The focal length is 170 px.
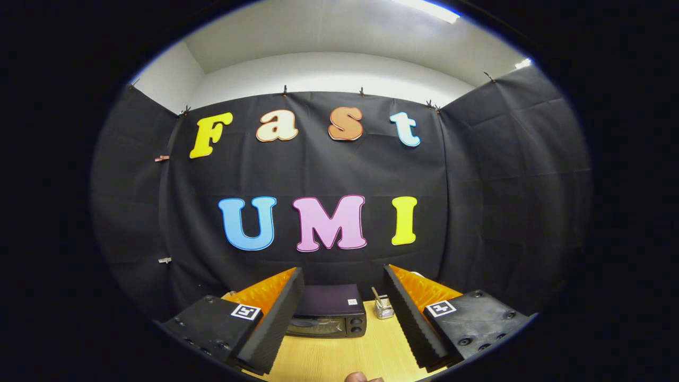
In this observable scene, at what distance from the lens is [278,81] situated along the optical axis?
1139 mm

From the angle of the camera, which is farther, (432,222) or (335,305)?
(432,222)

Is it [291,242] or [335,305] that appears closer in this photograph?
[335,305]

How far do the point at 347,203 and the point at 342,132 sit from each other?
1.730 ft

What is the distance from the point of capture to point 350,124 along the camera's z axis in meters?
1.070

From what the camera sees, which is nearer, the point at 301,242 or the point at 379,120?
the point at 301,242

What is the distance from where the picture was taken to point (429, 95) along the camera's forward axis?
146.8 cm

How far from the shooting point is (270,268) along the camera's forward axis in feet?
2.575

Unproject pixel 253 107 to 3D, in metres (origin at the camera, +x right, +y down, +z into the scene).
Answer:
(-0.646, -0.733, 0.955)

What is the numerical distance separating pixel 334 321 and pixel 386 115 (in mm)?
1426

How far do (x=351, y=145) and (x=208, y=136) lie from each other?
0.990 meters

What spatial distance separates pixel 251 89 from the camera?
1061 millimetres

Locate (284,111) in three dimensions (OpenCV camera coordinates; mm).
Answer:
(-410, -668, 990)

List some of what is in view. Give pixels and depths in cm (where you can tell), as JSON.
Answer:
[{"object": "dark toaster oven", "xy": [330, 316], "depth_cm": 40.9}, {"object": "wooden table", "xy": [339, 358]}]

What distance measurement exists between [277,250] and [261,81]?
1.636 m

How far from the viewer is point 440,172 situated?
1.124m

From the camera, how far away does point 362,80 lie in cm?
131.4

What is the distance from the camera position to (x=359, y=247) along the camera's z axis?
2.911ft
